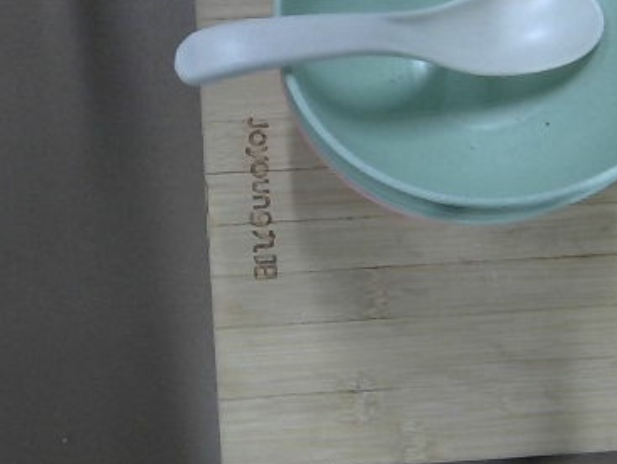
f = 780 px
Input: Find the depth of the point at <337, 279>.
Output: 335mm
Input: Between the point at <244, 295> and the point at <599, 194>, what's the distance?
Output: 160mm
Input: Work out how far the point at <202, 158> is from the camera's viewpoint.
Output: 344mm
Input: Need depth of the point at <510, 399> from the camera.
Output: 340mm
